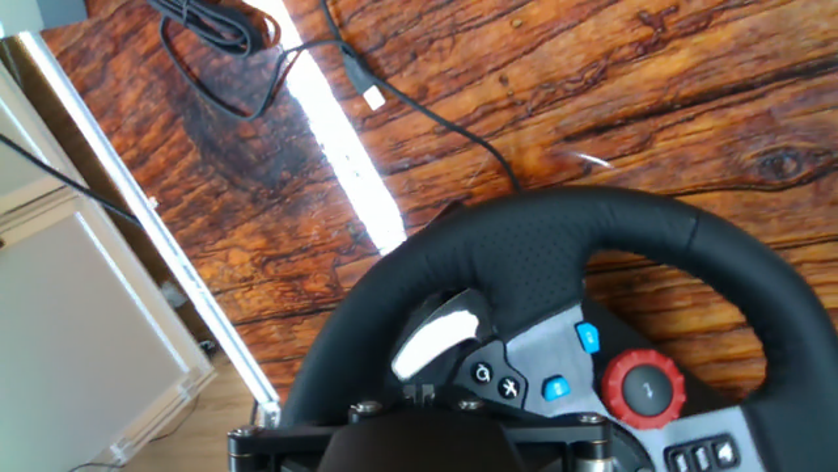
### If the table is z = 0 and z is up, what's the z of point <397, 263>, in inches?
around 6.1 inches

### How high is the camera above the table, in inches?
around 13.6 inches

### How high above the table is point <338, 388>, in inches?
around 7.7 inches

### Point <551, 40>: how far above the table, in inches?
around 0.0 inches

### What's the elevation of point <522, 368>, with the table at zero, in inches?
around 6.6 inches

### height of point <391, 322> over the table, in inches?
around 6.7 inches

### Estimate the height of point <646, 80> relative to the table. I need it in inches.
around 0.0 inches

